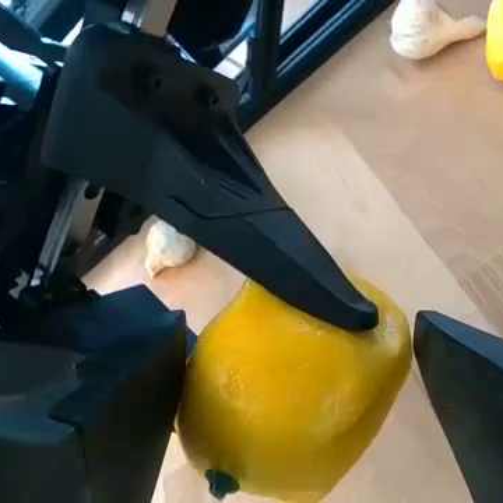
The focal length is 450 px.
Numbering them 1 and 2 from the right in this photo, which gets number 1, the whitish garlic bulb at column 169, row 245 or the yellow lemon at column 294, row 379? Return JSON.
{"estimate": "the yellow lemon"}
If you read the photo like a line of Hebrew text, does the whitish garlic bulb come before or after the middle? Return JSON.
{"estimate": "after"}
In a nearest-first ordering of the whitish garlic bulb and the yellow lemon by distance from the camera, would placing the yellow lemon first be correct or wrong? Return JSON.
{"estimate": "correct"}
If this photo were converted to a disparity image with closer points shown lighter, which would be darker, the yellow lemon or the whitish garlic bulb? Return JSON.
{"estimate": "the whitish garlic bulb"}
